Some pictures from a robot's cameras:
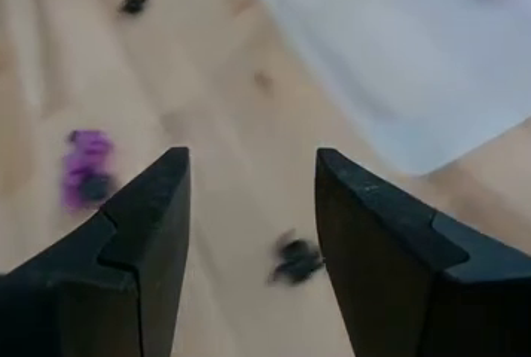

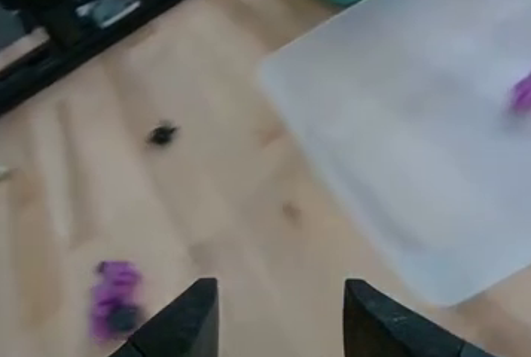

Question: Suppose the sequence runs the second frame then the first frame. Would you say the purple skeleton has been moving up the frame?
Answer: yes

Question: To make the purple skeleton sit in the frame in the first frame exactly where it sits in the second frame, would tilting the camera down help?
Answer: no

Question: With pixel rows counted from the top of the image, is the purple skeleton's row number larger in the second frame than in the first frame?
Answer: yes

